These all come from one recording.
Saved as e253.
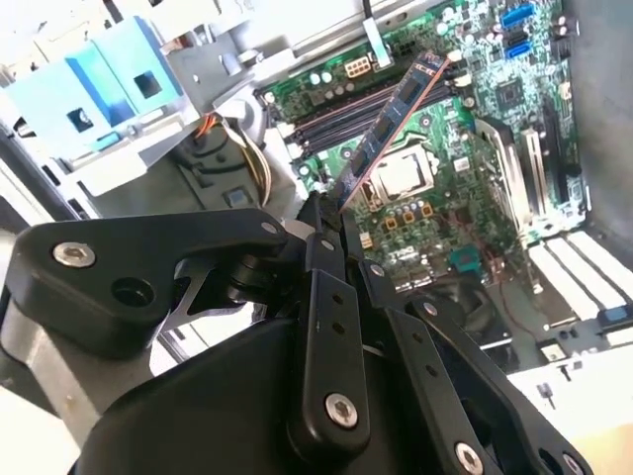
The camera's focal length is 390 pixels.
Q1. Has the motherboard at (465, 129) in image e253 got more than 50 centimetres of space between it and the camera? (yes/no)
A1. No.

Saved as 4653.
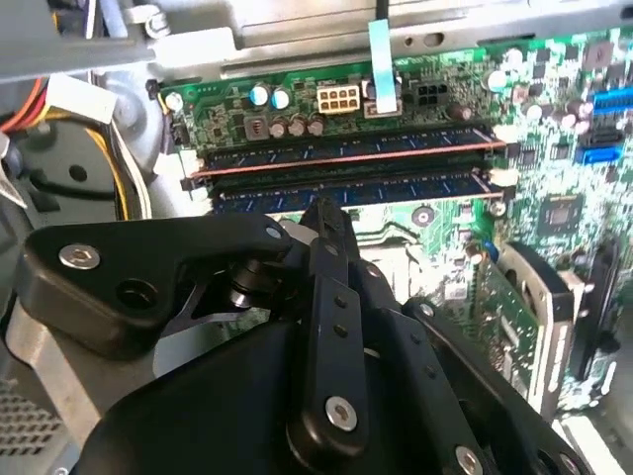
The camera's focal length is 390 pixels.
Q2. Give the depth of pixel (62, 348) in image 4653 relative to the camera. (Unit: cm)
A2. 6.3 centimetres from the camera.

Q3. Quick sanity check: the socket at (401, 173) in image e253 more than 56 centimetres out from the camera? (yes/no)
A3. No.

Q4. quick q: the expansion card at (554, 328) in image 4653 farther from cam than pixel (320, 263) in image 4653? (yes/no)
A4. Yes.

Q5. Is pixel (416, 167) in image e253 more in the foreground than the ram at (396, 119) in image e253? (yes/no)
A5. No.

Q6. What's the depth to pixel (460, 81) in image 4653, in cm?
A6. Estimated at 17.8 centimetres.

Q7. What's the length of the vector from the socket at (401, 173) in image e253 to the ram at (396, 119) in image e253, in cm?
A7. Straight line: 22.5 centimetres.

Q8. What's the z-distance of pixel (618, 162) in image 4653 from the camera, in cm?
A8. Roughly 19.3 centimetres from the viewpoint.

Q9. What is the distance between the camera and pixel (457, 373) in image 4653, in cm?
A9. 10.1 centimetres or so.

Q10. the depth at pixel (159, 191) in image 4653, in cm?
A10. Depth: 22.0 centimetres.

